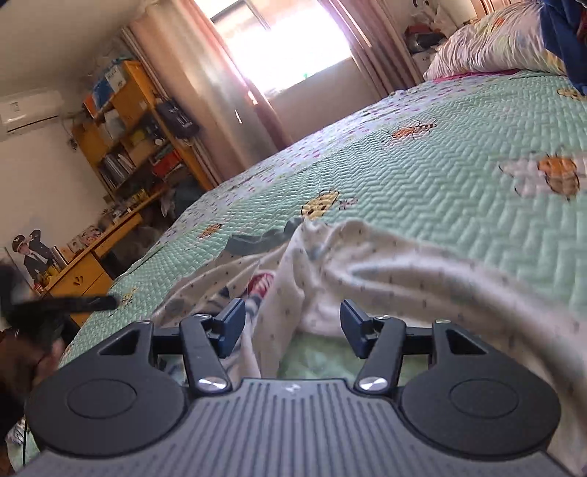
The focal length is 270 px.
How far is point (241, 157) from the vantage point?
2.215 metres

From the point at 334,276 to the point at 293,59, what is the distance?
8.174ft

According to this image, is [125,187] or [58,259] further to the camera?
[125,187]

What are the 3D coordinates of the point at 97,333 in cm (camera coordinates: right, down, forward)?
(-51.4, 24.7, 55.5)

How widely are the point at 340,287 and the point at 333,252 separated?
6.2 cm

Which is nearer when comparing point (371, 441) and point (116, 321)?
point (371, 441)

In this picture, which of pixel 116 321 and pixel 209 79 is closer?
pixel 116 321

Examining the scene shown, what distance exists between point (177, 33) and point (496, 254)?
2796 millimetres

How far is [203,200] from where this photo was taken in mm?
1455

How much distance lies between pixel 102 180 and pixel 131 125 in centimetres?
67.4

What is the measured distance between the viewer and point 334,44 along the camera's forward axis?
1984 millimetres

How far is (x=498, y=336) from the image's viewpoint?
0.116 m

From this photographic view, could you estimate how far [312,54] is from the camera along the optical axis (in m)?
2.068

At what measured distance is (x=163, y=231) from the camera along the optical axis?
7.355 feet

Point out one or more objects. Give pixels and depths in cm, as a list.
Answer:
- garment (330,264): 27.1 cm

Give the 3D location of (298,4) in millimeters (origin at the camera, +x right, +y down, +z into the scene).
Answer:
(44, -2415, 2061)

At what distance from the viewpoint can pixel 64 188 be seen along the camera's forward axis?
70.24 inches

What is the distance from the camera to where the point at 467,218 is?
0.748 ft
